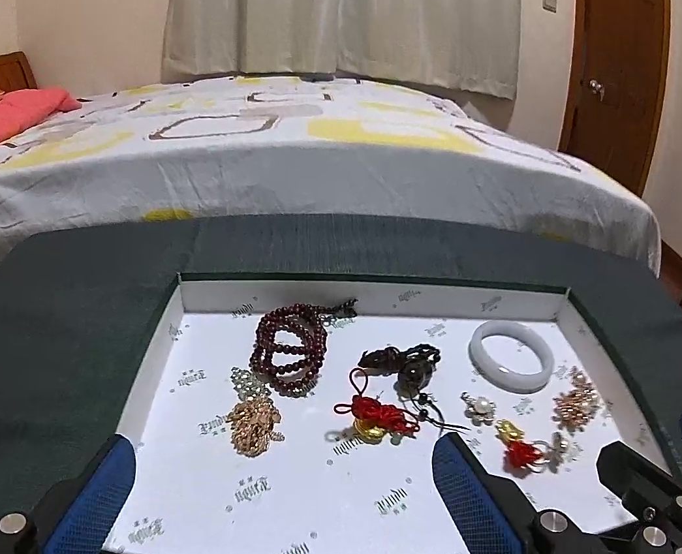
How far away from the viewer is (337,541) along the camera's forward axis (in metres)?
0.159

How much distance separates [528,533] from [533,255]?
465 mm

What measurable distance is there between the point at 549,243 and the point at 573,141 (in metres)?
1.870

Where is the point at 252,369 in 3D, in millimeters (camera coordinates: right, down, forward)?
(-56, 58, 248)

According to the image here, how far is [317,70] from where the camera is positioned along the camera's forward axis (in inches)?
64.50

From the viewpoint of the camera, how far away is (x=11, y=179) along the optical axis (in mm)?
474

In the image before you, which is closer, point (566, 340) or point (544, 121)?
point (566, 340)

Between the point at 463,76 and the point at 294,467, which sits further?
the point at 463,76

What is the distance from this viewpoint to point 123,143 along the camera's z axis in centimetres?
56.9

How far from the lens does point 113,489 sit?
80 mm

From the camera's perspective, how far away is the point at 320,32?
5.053ft

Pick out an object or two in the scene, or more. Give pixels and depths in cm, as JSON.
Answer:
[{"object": "tray", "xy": [572, 310], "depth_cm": 30.4}, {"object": "larger red tassel charm", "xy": [376, 416], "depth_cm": 21.2}, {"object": "dark bead pendant", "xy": [406, 367], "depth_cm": 24.9}]

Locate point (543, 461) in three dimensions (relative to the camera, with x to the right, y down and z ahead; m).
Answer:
(0.128, 0.105, 0.205)

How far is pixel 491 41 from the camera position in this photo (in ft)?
5.240

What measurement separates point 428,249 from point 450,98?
1.630 m

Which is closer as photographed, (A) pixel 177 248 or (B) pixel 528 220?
(A) pixel 177 248

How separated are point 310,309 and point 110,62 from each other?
1996mm

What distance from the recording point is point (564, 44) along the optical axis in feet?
5.382
